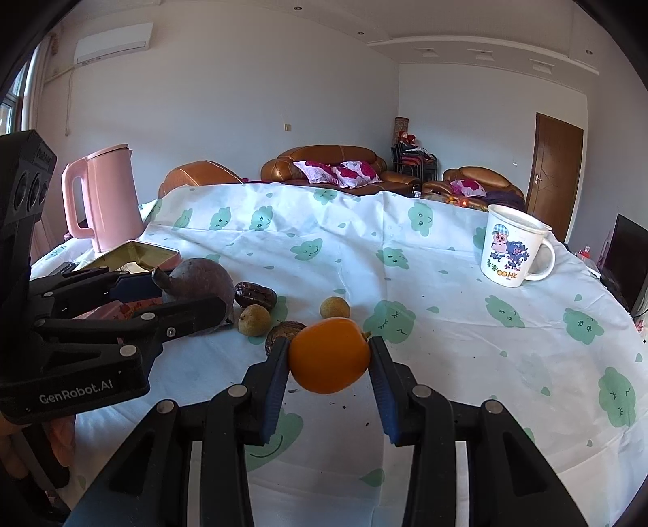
depth from camera for the surface at (372, 322)
Give it in centimetres. Just the number.
22.0
Quick one: depth of the surface at (180, 258) in centimetres? Just the number.
24.1
Estimate depth: the surface at (516, 197). Give it in centimetres. Just the number.
256.8
Distance from the surface at (372, 322) to the surface at (255, 387) in centimetres? Just the number.
15.4
